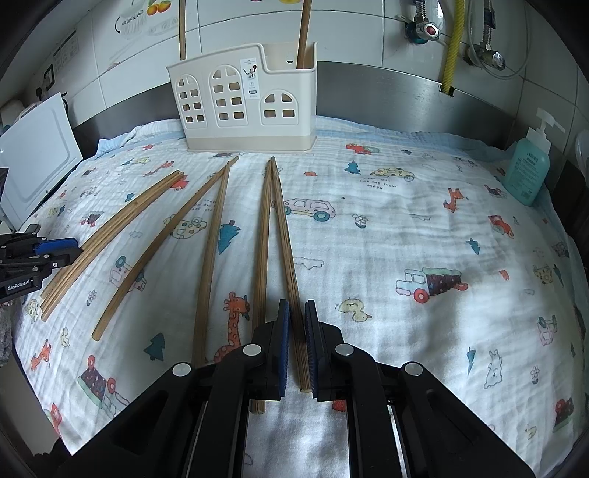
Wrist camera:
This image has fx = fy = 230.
Measured from the camera, the farther of the spot at (320, 373) and the spot at (292, 288) is the spot at (292, 288).
The direct distance between the spot at (320, 373) and the spot at (121, 128) works out to 64.6 cm.
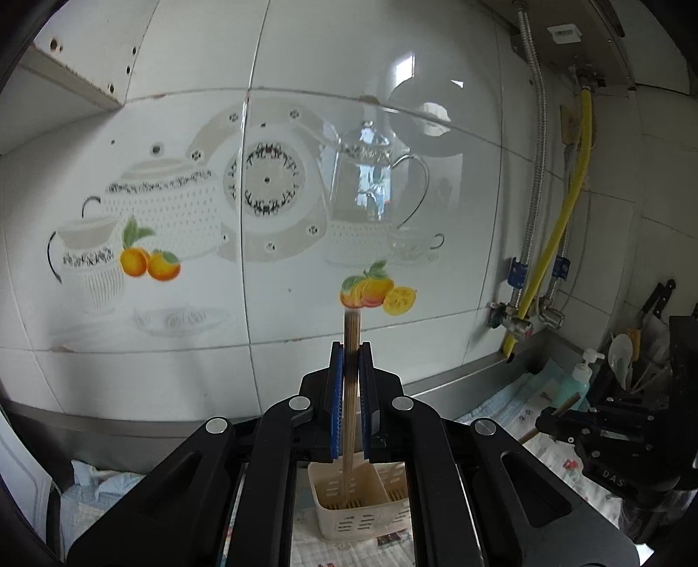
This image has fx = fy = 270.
Measured from the camera, the farther of the spot at (251, 194) and the spot at (406, 316) is the spot at (406, 316).
The direct distance between the spot at (251, 194) and the spot at (347, 295) works out to 14.3 cm.
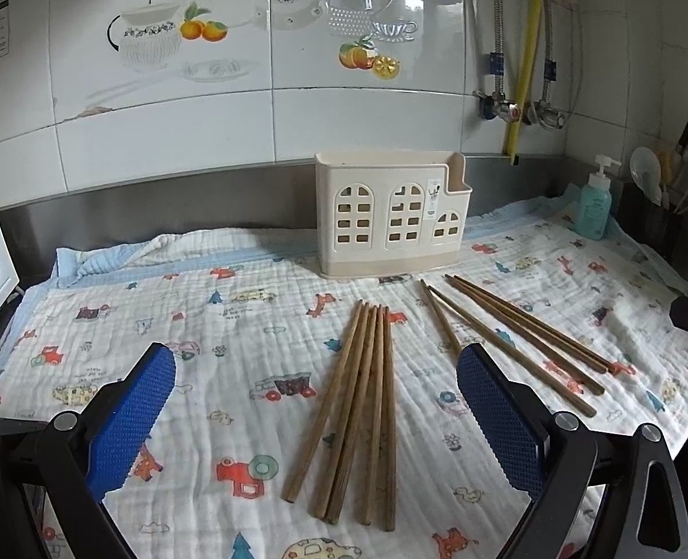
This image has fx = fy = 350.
Measured from the camera, the farther of the spot at (73, 257) and the spot at (514, 252) is the spot at (514, 252).
The direct distance between the spot at (73, 257) and the spot at (534, 424) works out to 56.0 cm.
